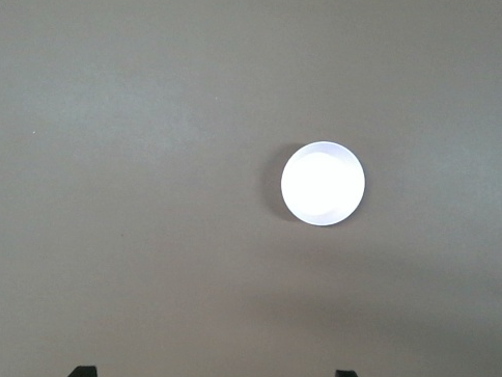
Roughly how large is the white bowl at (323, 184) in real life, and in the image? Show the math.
True span ≈ 12.2 cm
Opposite edges: (323, 141), (323, 224)
Span in the image = 224 − 141 = 83 px
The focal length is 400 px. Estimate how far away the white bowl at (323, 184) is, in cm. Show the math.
Depth = focal length × true span ÷ span in the image = 400 × 12.2 ÷ 83 = 58.8 cm
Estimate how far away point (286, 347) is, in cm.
66.3
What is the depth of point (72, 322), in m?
0.67
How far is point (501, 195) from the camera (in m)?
0.62
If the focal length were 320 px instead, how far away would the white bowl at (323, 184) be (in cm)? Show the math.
Depth = focal length × true span ÷ span in the image = 320 × 12.2 ÷ 83 = 47.0 cm
